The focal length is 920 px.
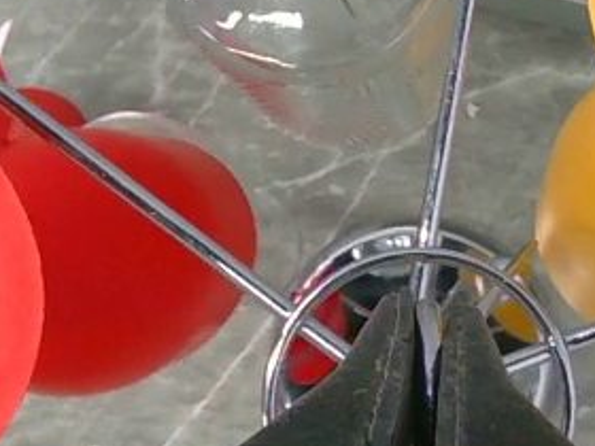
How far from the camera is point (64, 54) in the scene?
0.54 meters

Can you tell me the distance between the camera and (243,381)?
49.6 centimetres

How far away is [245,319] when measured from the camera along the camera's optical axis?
500mm

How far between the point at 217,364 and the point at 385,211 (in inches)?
4.67

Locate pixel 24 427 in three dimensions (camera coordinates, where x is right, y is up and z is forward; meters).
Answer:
(-0.136, -0.105, 0.510)

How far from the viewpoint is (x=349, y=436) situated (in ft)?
0.29

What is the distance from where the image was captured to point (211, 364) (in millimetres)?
499

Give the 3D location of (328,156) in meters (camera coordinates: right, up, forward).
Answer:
(0.019, 0.036, 0.505)

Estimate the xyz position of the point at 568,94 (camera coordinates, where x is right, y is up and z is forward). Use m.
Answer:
(0.150, 0.071, 0.491)

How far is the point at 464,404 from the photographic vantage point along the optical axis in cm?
9.5

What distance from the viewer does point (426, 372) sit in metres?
0.11

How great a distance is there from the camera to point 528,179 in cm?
48.9

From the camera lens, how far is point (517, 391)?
0.325 ft
